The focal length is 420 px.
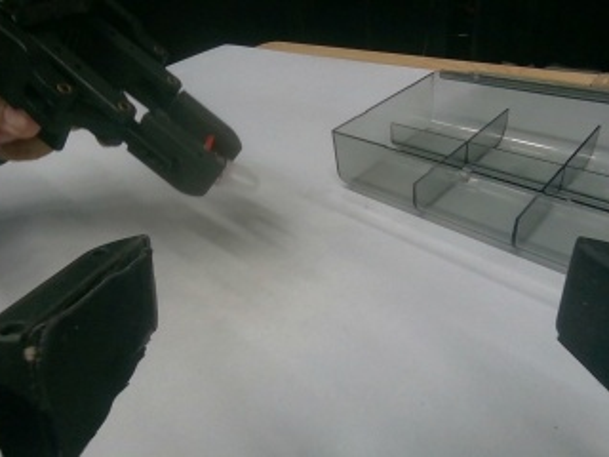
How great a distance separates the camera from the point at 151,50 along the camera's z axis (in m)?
0.21

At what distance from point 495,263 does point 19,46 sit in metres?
0.23

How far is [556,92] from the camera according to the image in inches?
10.58

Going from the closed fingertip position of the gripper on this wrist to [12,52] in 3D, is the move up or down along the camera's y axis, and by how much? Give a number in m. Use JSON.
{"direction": "up", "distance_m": 0.072}

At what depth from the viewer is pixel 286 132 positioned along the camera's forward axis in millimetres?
380

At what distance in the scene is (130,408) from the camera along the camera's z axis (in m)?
0.18

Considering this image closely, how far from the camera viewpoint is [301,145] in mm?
353

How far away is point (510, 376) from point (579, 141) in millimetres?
187

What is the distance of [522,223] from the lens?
0.20m

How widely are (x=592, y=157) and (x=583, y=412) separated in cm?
18.2

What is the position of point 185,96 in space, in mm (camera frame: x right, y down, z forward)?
(-60, -66, 208)

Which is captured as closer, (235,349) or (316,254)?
(235,349)

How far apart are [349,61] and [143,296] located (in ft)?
1.62

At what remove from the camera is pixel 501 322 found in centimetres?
18.5

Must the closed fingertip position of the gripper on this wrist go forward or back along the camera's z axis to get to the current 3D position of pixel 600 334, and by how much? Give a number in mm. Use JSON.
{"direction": "back", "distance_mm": 39}

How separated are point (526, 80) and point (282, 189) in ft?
0.61

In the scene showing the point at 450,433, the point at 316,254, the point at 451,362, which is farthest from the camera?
the point at 316,254

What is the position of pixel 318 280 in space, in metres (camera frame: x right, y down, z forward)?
(0.008, 0.028, 0.224)

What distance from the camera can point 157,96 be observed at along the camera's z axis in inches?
8.32

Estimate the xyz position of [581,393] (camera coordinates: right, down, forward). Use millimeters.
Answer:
(106, 63, 155)

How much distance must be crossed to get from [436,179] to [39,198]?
31.8 centimetres

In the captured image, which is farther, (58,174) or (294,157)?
(58,174)

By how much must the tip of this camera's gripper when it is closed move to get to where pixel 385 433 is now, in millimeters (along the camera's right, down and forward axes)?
(19, 71, 43)

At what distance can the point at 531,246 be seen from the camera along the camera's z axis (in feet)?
0.67

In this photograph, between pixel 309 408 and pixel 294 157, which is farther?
pixel 294 157

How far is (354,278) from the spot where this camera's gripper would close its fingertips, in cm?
11.2

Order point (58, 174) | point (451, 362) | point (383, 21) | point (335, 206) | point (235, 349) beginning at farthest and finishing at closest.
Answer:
1. point (383, 21)
2. point (58, 174)
3. point (335, 206)
4. point (235, 349)
5. point (451, 362)
